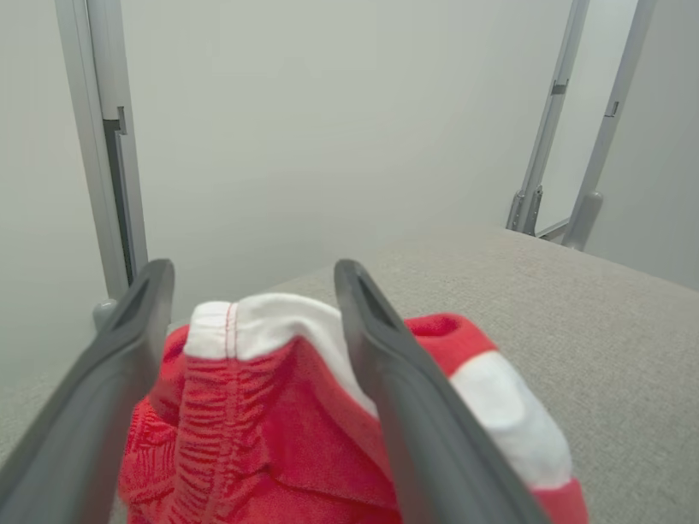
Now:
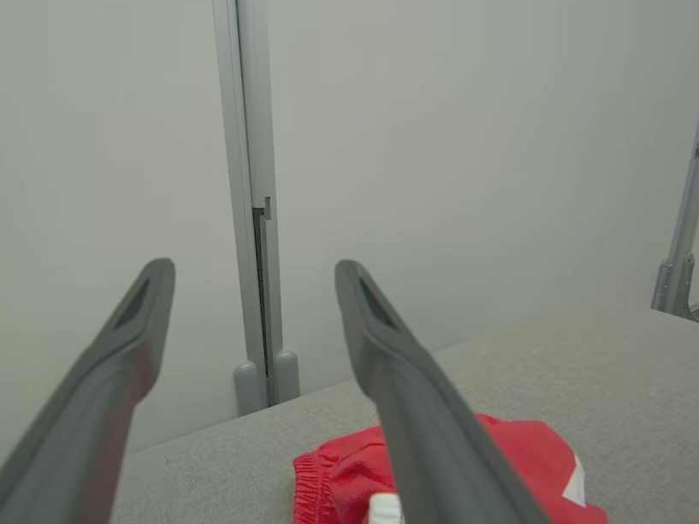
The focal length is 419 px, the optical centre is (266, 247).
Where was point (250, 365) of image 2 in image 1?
[111, 303]
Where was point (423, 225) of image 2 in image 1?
[301, 147]
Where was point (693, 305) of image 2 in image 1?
[538, 233]
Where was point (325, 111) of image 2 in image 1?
[186, 3]
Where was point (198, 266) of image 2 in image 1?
[32, 189]
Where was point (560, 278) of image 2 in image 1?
[430, 206]
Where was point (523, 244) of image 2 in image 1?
[397, 172]
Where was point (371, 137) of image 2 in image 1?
[243, 41]
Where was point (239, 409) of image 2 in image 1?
hidden
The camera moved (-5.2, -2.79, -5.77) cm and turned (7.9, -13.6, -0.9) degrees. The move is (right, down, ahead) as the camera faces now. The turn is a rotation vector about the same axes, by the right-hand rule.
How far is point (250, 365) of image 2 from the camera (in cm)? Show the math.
Match in image 1: (111, 303)
Lens distortion: small
Without the rotation = (111, 303) rotated by (-7.9, 13.6, 0.9) degrees = (213, 357)
Shift in x = 213 - 250 = -37 px
Pixels from centre = 213 - 266 = -53 px
Depth = (focal length × move right - pixels from centre × move ahead) / shift = (419 × (-5.2) - (-53) × (-5.77)) / (-37) = (-2178.8 - 305.81) / (-37) = -2484.61 / (-37) = 67.2 cm
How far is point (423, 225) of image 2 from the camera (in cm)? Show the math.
Match in image 1: (301, 147)
Lens distortion: small
Without the rotation = (301, 147) rotated by (-7.9, 13.6, 0.9) degrees = (404, 205)
Shift in y = 205 - 225 = -20 px
Pixels from centre = 205 - 247 = -42 px
Depth = (focal length × move down - pixels from centre × move ahead) / shift = (419 × (-2.79) - (-42) × (-5.77)) / (-20) = (-1169.01 - 242.34) / (-20) = -1411.35 / (-20) = 70.6 cm
